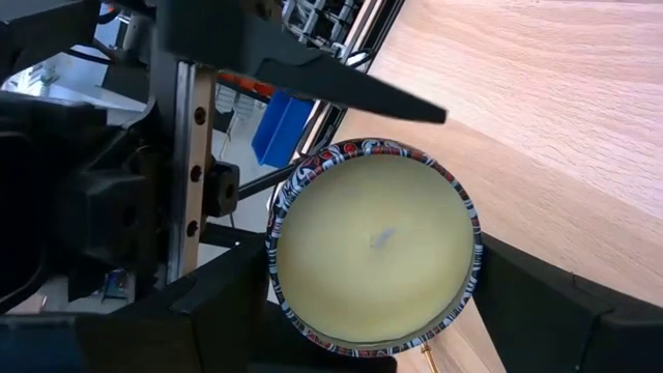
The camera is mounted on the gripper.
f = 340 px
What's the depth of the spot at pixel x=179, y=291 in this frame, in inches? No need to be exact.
3in
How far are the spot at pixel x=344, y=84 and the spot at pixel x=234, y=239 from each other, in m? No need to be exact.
0.65m
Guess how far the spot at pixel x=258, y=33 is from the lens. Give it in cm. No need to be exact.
9cm
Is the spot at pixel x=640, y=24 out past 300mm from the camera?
no
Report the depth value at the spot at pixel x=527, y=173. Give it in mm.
189mm
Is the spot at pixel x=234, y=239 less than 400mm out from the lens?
no
